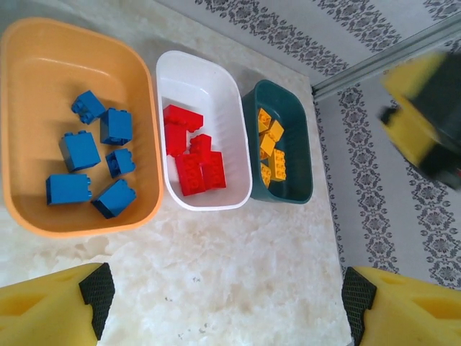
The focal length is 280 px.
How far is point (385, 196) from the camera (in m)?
0.722
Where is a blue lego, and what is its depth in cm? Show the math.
Position in the image: (79, 151)
Edge pixels: (74, 135), (85, 168)
Apparent span = sqrt((85 - 74)^2 + (168 - 135)^2) = 35 px
True span ≈ 4.2 cm
Depth = focal length * true span / apparent span = 280 * 4.2 / 35 = 33.6 cm
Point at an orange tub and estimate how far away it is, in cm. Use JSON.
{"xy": [55, 60], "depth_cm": 36.4}
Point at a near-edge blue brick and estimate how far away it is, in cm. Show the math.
Position in the image: (87, 106)
Edge pixels: (78, 97), (96, 118)
Apparent span = sqrt((96 - 78)^2 + (118 - 97)^2) = 28 px
True span ≈ 3.3 cm
Depth = focal length * true span / apparent span = 280 * 3.3 / 28 = 33.0 cm
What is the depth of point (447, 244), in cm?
61.6
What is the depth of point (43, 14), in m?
0.375
